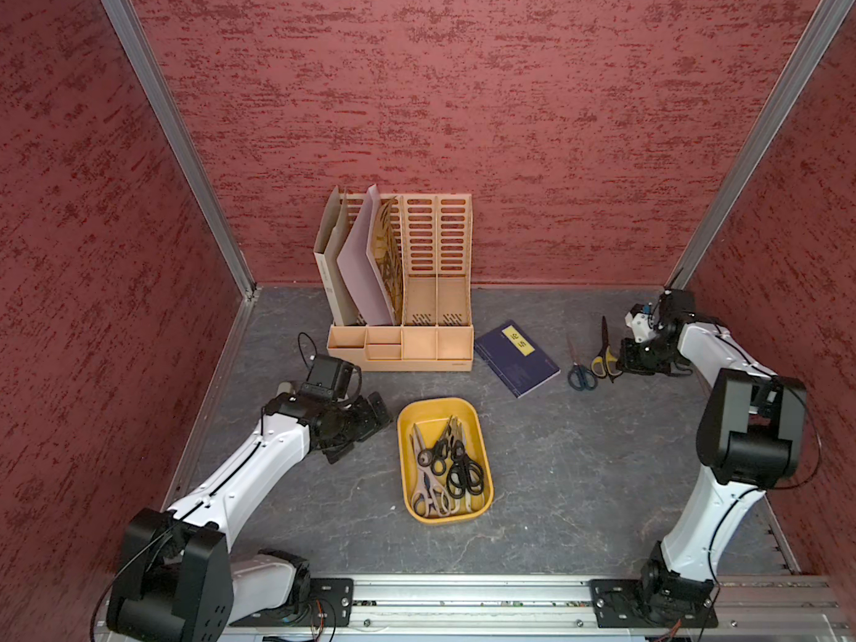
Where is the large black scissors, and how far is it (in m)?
(464, 475), 0.857 m
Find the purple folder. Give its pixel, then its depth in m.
(355, 263), 0.957 m
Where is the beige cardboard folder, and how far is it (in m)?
(335, 286), 0.929 m
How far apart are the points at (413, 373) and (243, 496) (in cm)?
60.3
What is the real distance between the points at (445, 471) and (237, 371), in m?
0.553
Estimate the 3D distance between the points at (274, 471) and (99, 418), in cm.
41.8
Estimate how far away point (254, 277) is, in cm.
125.7
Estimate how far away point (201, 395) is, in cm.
106.6
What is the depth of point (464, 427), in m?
0.960
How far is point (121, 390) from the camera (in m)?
0.781
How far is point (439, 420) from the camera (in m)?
0.963
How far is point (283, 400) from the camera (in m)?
0.617
